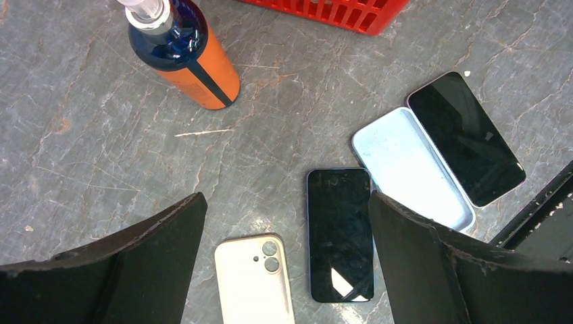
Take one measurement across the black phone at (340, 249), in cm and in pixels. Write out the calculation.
Actual size ≈ 14.4 cm
Endpoints: (338, 169), (342, 302)
Size in pixels = sqrt((342 - 338)^2 + (302 - 169)^2) = 133 px
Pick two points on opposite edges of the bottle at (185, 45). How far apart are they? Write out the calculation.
Actual size ≈ 5.1 cm
Endpoints: (151, 66), (211, 30)
Size in pixels = sqrt((211 - 151)^2 + (66 - 30)^2) = 70 px
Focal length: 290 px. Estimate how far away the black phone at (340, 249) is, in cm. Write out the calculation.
Distance = focal length * actual size / size in pixels = 290 * 14.4 / 133 = 31.4 cm
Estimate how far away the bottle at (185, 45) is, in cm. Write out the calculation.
Distance = focal length * actual size / size in pixels = 290 * 5.1 / 70 = 21.1 cm
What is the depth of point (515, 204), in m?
0.323
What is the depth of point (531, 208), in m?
0.322
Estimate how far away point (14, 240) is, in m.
0.336
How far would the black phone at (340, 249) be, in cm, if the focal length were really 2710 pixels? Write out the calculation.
Distance = focal length * actual size / size in pixels = 2710 * 14.4 / 133 = 293.4 cm
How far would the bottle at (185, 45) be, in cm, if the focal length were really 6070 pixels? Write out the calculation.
Distance = focal length * actual size / size in pixels = 6070 * 5.1 / 70 = 442.2 cm
